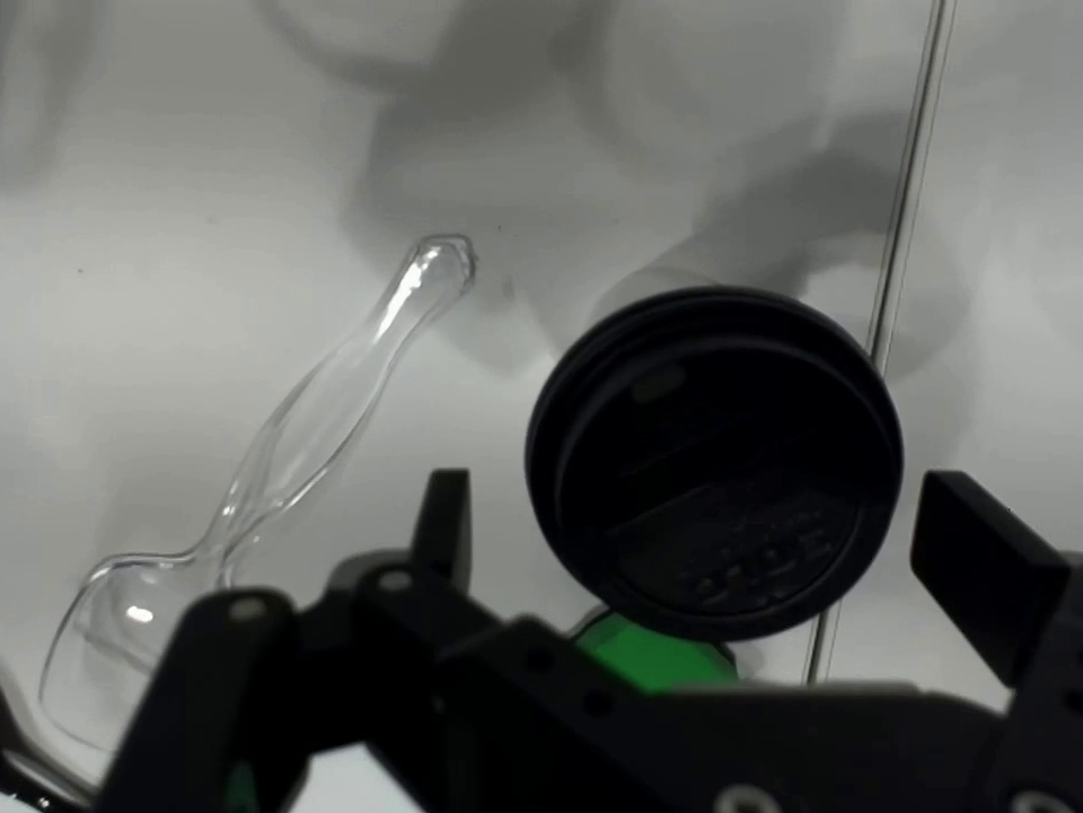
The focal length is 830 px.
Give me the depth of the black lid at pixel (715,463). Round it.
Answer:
Approximately 16 centimeters
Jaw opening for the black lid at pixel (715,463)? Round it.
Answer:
Approximately 7 centimeters
